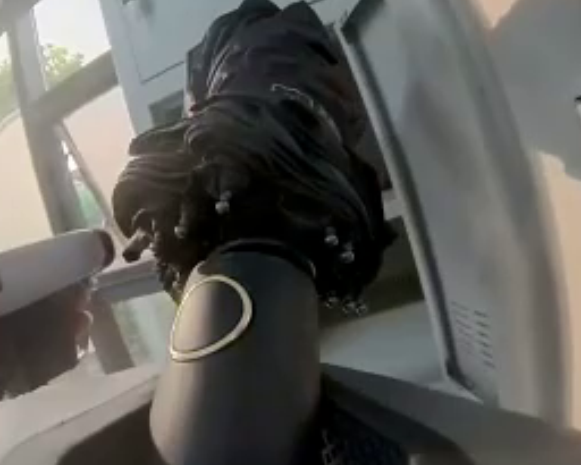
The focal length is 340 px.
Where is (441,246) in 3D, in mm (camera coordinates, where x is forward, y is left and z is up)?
(336, -151, -16)

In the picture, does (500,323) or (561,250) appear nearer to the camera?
(561,250)

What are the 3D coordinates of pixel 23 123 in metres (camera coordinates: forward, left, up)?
(1.199, 1.175, 0.460)

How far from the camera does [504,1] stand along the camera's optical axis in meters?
0.155

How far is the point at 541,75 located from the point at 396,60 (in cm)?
14.3

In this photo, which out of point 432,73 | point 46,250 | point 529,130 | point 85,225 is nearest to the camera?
point 46,250

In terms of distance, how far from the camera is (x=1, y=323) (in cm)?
15.2

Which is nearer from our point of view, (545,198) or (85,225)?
(545,198)

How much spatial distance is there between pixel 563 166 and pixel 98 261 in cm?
26.8

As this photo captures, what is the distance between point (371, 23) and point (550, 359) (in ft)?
1.041

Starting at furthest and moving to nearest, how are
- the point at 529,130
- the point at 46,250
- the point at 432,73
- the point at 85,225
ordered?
the point at 85,225 > the point at 432,73 > the point at 529,130 > the point at 46,250

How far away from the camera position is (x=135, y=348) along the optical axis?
1.505 metres

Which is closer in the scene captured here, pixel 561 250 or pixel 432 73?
pixel 561 250

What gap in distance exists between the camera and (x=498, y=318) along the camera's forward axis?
26.9 cm

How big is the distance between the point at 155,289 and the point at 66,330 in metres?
1.144

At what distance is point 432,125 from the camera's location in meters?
0.267

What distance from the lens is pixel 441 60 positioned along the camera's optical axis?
0.700 feet

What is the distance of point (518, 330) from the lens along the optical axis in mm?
246

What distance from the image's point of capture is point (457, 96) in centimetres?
21.7

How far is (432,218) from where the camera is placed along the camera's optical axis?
0.335 m

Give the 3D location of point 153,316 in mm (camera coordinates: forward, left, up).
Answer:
(1463, 609, -390)

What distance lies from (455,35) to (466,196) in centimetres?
12.3

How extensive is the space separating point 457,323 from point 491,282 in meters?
0.105
